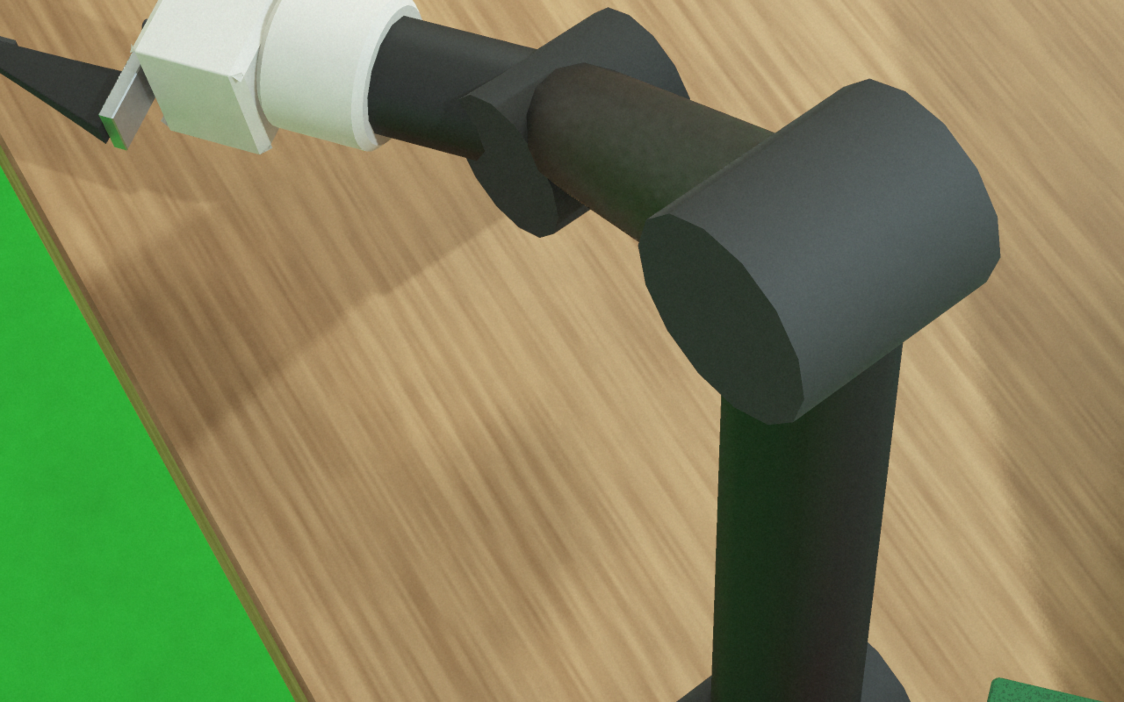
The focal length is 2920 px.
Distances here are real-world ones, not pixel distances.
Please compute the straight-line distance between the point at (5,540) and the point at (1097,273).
1097 millimeters
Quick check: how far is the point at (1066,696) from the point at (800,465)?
279 millimeters
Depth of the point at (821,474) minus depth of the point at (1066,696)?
-239 millimeters
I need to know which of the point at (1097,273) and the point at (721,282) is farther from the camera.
The point at (1097,273)
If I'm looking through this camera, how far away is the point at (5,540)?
2023 millimeters
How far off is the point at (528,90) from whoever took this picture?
999 millimeters
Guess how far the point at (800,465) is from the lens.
720 millimeters
